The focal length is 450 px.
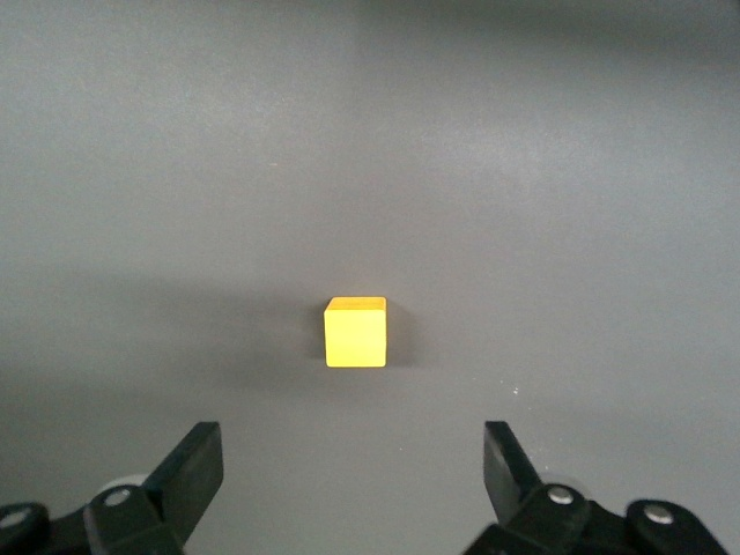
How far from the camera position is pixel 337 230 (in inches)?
16.07

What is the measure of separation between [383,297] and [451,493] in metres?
0.215

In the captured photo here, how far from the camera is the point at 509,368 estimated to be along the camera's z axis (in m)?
0.426

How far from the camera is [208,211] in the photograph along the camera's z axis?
40.9 centimetres

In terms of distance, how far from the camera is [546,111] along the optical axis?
0.384 metres

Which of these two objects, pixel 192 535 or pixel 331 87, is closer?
pixel 331 87

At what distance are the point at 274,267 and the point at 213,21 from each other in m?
0.218

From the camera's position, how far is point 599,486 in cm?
44.5

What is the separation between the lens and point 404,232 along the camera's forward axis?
0.406 m

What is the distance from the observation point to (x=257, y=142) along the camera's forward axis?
397mm

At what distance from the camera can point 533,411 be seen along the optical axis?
43.3cm

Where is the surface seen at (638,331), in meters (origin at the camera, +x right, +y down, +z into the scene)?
(0.248, 0.049, 0.415)

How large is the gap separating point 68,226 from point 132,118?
4.68 inches

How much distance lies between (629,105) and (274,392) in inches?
16.30

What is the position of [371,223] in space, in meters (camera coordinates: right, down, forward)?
(-0.001, -0.050, 0.406)

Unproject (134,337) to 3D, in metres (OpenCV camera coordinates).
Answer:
(-0.233, 0.056, 0.434)

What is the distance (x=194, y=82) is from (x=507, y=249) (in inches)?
12.35

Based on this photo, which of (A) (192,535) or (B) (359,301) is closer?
(B) (359,301)

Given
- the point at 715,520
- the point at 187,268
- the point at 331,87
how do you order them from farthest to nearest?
the point at 715,520 > the point at 187,268 > the point at 331,87

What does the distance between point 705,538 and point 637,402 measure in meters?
0.393

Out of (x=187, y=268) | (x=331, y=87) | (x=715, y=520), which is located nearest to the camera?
(x=331, y=87)

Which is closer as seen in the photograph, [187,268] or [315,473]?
[187,268]

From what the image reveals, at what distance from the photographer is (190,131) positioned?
0.397 m
